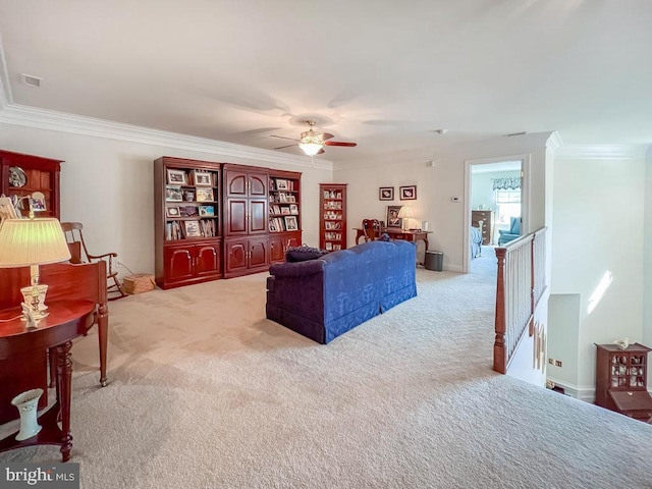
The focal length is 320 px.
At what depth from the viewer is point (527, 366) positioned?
336 cm

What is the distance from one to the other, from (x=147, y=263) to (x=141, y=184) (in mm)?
1272

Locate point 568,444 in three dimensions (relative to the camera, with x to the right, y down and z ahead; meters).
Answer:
(1.32, 1.09, 1.72)

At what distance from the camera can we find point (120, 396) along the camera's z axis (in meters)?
2.14

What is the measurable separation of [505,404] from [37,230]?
2.94m

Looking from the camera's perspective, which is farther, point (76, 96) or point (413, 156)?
point (413, 156)

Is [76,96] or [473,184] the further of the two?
[473,184]

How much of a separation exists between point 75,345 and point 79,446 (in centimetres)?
157

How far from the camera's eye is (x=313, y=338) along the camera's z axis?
3066 mm

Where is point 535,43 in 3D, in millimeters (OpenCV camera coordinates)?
(1581, -1520, 2396)

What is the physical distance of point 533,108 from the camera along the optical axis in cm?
393

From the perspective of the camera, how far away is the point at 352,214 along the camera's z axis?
8.01 m

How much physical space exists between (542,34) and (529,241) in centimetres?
215

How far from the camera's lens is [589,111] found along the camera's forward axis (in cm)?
403

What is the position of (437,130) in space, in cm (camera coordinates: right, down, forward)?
(179, -182, 508)

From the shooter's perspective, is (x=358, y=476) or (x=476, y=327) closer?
(x=358, y=476)

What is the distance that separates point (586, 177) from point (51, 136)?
352 inches

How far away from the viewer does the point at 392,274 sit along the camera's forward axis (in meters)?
4.00

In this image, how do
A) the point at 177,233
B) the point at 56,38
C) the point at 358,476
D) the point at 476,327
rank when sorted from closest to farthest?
the point at 358,476
the point at 56,38
the point at 476,327
the point at 177,233

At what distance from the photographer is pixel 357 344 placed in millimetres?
2971

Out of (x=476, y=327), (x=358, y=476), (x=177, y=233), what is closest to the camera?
(x=358, y=476)

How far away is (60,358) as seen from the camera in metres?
1.64

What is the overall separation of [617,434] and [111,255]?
5453 mm
